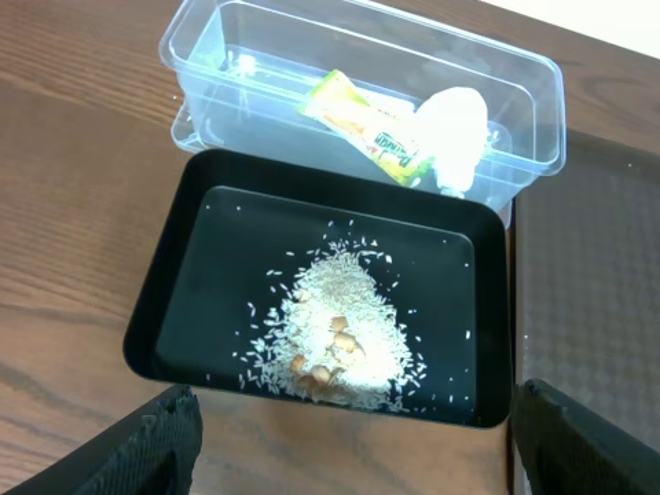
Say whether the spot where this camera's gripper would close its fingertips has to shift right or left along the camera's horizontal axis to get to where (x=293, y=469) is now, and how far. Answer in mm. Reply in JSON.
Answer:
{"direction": "left", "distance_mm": 29}

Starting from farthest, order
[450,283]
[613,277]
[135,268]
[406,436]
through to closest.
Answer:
1. [613,277]
2. [450,283]
3. [135,268]
4. [406,436]

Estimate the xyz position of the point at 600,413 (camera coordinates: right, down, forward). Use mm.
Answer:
(223, 137, 354)

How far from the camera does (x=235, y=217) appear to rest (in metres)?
0.385

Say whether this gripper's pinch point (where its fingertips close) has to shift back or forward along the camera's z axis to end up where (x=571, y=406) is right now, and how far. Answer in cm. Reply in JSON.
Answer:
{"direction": "back", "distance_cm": 2.0}

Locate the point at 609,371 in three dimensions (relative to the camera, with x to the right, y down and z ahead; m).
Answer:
(0.242, 0.108, 0.371)

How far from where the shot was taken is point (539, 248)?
1.369ft

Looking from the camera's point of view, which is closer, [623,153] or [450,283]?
[450,283]

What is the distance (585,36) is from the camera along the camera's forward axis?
0.580 m

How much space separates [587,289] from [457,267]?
0.425ft

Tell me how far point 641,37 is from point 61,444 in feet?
2.524

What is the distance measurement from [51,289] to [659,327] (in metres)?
0.519

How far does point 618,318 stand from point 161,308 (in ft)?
1.294

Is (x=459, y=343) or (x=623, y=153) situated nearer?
(x=459, y=343)

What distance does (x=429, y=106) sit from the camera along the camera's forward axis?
16.66 inches

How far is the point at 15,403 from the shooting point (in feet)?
0.999

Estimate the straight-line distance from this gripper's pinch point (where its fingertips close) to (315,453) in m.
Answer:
0.248

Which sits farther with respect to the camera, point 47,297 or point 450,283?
point 450,283

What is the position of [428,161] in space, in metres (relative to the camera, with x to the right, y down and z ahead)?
(0.079, -0.069, 0.354)

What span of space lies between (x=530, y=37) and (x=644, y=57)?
171 millimetres

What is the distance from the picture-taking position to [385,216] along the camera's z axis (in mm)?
405

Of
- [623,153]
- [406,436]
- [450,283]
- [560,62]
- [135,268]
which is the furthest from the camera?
[560,62]

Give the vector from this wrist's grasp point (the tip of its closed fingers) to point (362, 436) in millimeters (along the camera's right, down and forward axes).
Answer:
(20, 104, 229)

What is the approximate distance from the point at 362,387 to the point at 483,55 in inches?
12.00

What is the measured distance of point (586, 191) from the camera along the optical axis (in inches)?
18.02

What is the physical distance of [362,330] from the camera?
352 mm

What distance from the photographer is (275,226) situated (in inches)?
15.22
